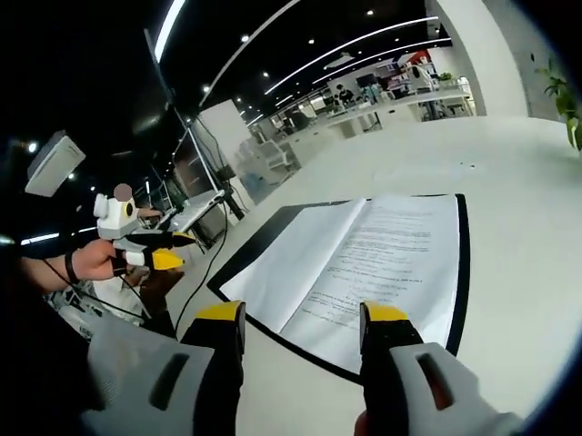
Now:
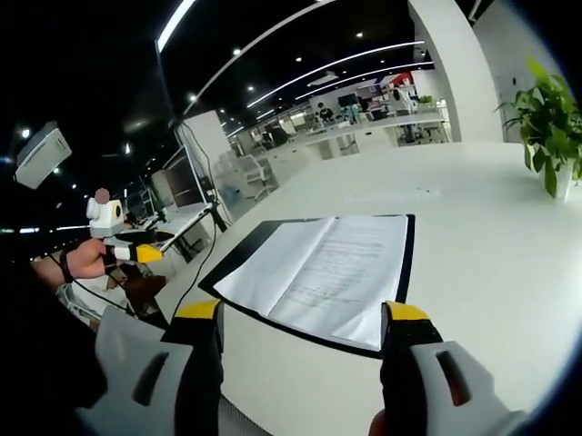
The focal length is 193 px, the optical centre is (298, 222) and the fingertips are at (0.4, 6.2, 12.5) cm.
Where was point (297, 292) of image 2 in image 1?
[319, 303]
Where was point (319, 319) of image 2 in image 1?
[348, 345]
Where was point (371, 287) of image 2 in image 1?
[422, 294]
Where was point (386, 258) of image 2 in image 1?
[437, 252]
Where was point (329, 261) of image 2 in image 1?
[362, 257]
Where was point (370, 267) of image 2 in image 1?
[418, 266]
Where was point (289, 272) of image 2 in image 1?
[311, 270]
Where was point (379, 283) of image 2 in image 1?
[432, 289]
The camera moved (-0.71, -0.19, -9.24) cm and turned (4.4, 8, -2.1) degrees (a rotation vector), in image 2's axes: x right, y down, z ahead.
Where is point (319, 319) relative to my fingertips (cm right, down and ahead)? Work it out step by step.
Match in image 1: (348, 345)
Lens distortion: too large to triangulate
Depth ≈ 24.9 cm
Right of the camera ≈ 3.1 cm
Down from the camera ≈ 13.9 cm
From the fingertips = (right, down, depth) − fingertips = (3.1, 13.9, 24.9) − (0.4, 6.2, 12.5) = (2.7, 7.7, 12.4) cm
Between the fingers? no
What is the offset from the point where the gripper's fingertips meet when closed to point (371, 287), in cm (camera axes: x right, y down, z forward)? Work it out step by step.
Match in image 1: (422, 294)
Lens distortion: too large to triangulate
Depth ≈ 26.2 cm
Right of the camera ≈ 11.0 cm
Down from the camera ≈ 9.8 cm
From the fingertips = (right, down, depth) − fingertips = (11.0, 9.8, 26.2) − (0.4, 6.2, 12.5) = (10.6, 3.6, 13.7) cm
Between the fingers? no
